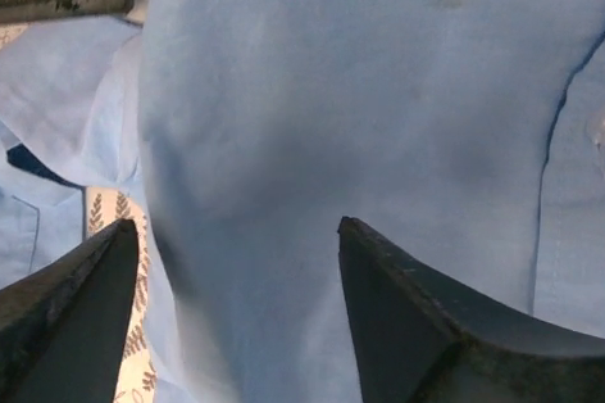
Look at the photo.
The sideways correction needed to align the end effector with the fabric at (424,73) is 7 centimeters right.
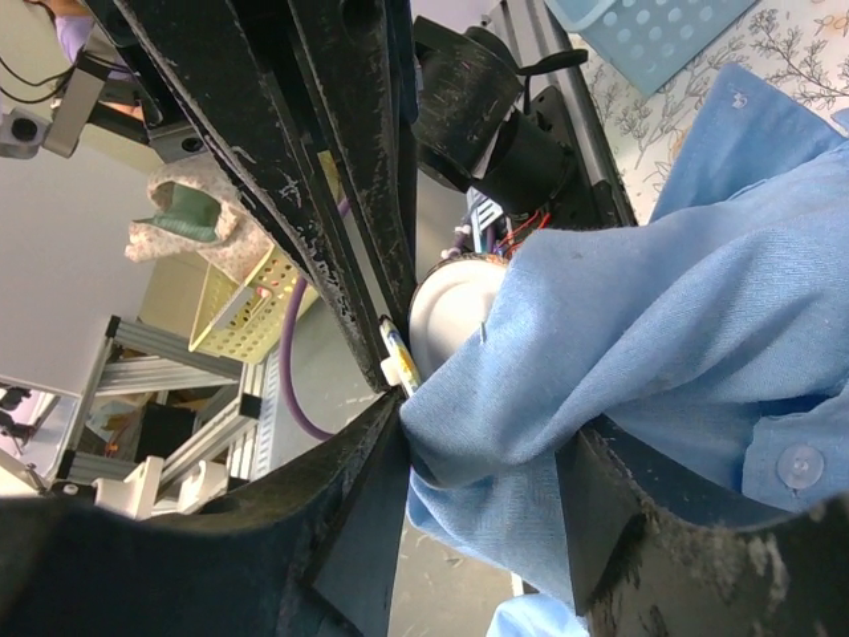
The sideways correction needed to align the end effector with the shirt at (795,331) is 6 centimeters right.
